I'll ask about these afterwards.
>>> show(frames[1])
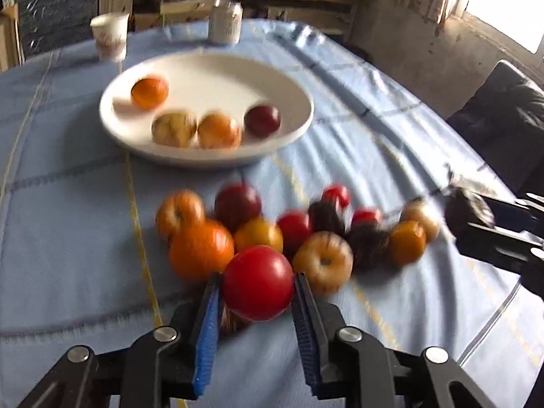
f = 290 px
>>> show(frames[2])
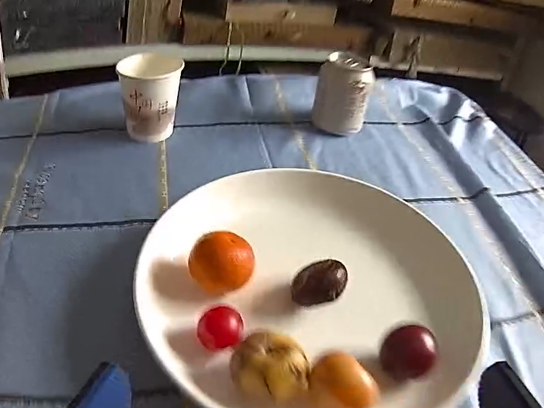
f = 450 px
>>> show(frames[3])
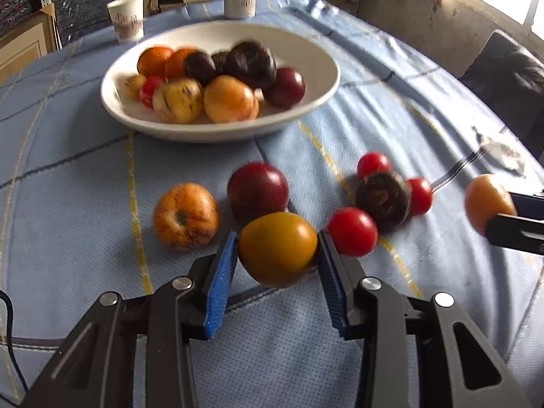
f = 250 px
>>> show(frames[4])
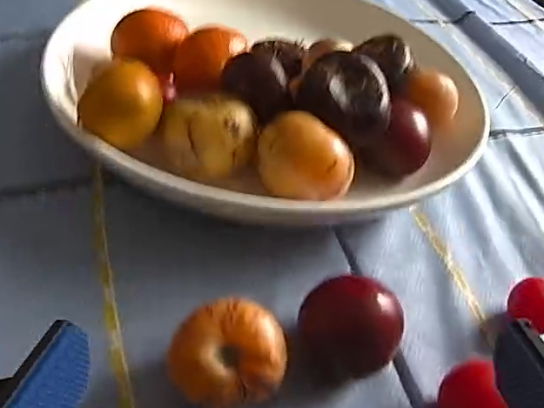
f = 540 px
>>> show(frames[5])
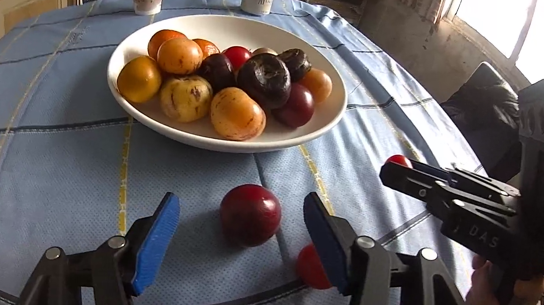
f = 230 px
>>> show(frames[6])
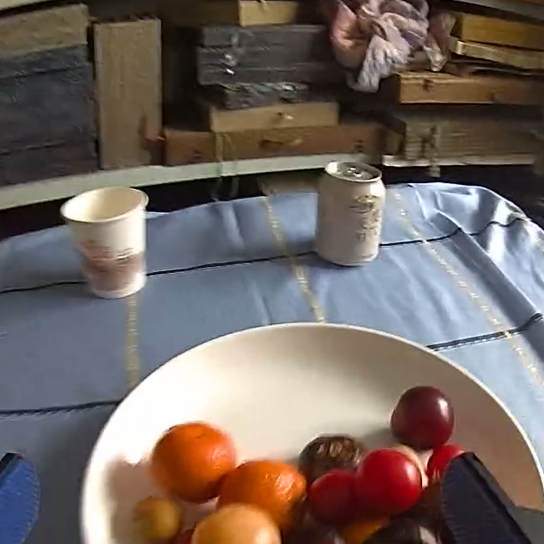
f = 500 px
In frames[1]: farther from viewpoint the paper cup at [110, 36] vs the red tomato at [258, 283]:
the paper cup
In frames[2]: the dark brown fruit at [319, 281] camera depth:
31.2 cm
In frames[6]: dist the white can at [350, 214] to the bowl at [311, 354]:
16.5 cm
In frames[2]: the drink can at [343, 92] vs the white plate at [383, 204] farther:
the drink can
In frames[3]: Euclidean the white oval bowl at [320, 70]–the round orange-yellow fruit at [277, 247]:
21.9 cm
